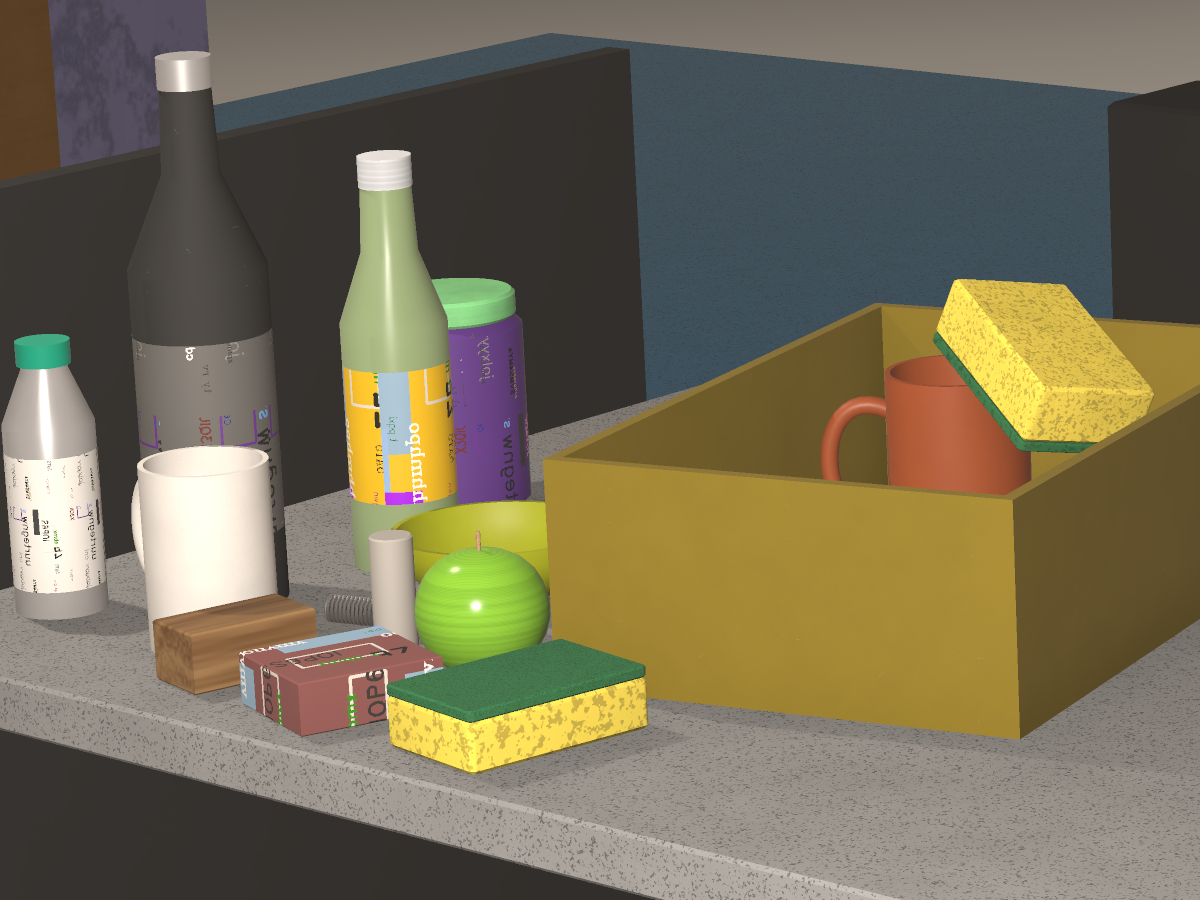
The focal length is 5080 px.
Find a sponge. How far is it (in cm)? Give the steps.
Position in the image: (517, 706)
Opposite edges: (390, 739), (645, 673)
Apparent span = √((645 − 390)² + (739 − 673)²) = 263 px
Actual span ≈ 12.9 cm
Depth = focal length × actual span ÷ apparent span = 5080 × 12.9 ÷ 263 = 249.2 cm
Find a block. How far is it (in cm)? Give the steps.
Position in the image: (220, 638)
Opposite edges: (156, 661), (315, 626)
Apparent span = √((315 − 156)² + (661 − 626)²) = 163 px
Actual span ≈ 8.4 cm
Depth = focal length × actual span ÷ apparent span = 5080 × 8.4 ÷ 163 = 261.8 cm
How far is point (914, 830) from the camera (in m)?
2.337
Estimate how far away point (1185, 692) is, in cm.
252.8
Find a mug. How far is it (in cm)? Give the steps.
Position in the image: (203, 528)
Opposite edges: (137, 552), (273, 542)
Apparent span = √((273 − 137)² + (552 − 542)²) = 136 px
Actual span ≈ 7.2 cm
Depth = focal length × actual span ÷ apparent span = 5080 × 7.2 ÷ 136 = 268.9 cm
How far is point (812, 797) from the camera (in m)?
2.393
